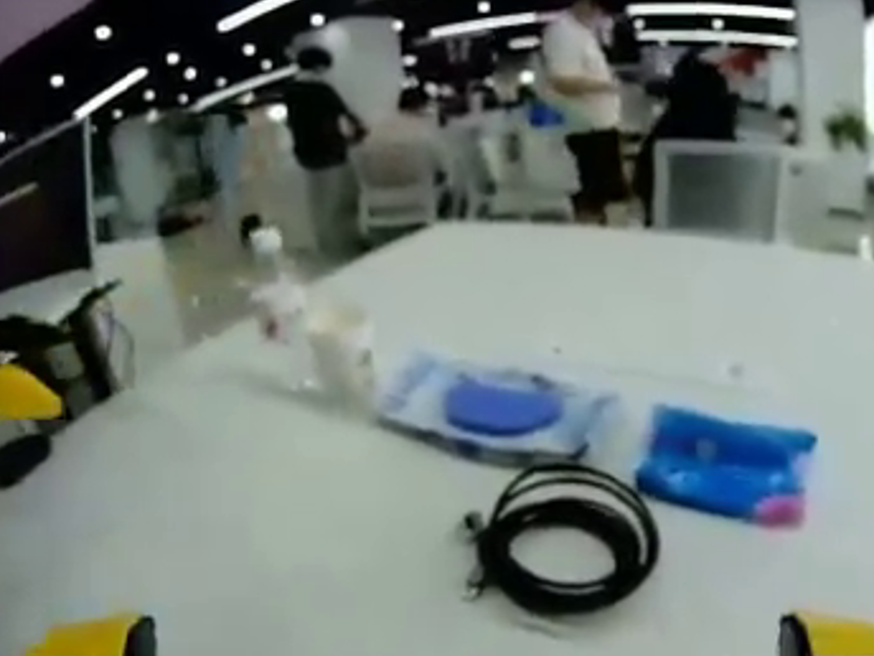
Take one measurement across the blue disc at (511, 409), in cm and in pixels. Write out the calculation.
Actual size: about 10.4 cm
Edge pixels: (445, 404), (561, 413)
Size in the image = sqrt((561 - 445)^2 + (413 - 404)^2) = 116 px
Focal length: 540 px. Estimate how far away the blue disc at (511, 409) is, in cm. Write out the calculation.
Depth = focal length * actual size / size in the image = 540 * 10.4 / 116 = 48.4 cm
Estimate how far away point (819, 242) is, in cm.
240.1
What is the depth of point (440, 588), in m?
0.316
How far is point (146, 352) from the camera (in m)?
1.864
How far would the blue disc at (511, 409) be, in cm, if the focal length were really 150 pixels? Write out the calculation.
Depth = focal length * actual size / size in the image = 150 * 10.4 / 116 = 13.4 cm
